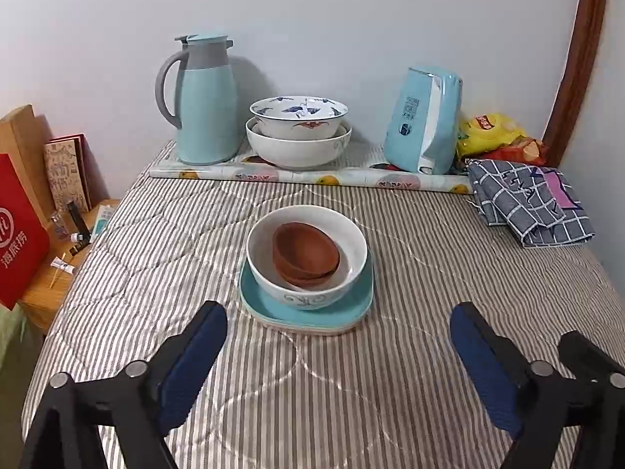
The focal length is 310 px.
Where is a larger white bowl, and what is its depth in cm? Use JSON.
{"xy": [292, 154], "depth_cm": 48.3}
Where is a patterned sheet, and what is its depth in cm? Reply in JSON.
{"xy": [369, 423], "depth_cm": 23.7}
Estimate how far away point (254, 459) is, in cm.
19.8
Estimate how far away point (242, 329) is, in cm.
30.2
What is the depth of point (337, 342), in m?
0.30
